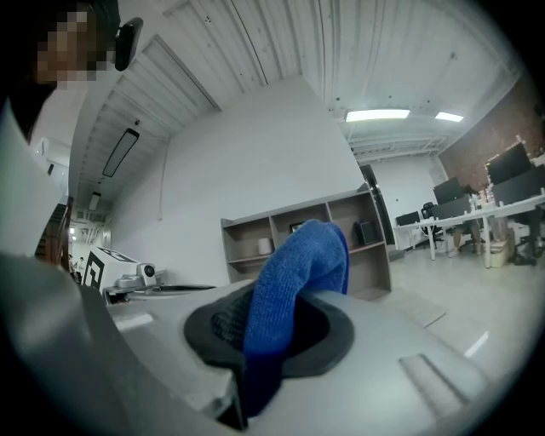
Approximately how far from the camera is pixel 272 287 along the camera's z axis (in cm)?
7.0

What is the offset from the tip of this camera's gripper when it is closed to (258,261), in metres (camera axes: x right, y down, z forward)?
(-0.087, 0.222, 0.685)

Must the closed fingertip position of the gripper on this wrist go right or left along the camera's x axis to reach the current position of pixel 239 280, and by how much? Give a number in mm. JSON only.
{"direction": "left", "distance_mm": 211}

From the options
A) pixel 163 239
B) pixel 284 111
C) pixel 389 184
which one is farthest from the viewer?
pixel 389 184

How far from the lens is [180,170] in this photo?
4.025ft

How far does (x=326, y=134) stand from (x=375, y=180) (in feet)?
11.34

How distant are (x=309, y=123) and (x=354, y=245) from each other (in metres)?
1.02

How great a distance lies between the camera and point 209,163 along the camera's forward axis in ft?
3.66

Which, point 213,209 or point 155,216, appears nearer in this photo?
point 213,209

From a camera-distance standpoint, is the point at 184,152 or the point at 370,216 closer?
the point at 370,216

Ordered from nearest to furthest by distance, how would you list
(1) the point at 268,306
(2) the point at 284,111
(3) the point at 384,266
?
(1) the point at 268,306, (3) the point at 384,266, (2) the point at 284,111

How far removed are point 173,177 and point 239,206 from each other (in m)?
1.05

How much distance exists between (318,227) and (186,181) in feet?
4.85

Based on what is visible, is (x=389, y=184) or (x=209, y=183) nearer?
(x=209, y=183)

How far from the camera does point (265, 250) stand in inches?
27.61

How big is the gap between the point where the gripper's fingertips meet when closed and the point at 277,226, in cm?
70.5

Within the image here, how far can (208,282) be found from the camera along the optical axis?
0.92 meters

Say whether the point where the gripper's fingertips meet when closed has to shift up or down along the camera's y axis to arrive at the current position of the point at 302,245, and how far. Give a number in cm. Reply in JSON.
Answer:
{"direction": "up", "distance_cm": 3.4}

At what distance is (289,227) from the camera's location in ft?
2.60

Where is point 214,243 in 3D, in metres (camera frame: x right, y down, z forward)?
(-0.470, 0.200, 0.956)

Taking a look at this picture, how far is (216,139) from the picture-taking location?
1157 mm

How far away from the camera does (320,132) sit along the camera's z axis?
0.88 meters

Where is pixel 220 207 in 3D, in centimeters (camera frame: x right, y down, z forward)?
(-42.1, -8.6, 98.8)

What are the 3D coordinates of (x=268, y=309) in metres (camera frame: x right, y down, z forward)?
(-0.003, 0.056, 0.069)

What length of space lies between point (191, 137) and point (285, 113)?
1.20 metres

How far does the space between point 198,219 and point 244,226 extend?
51.8cm

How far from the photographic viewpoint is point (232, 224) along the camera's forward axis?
73.7 centimetres
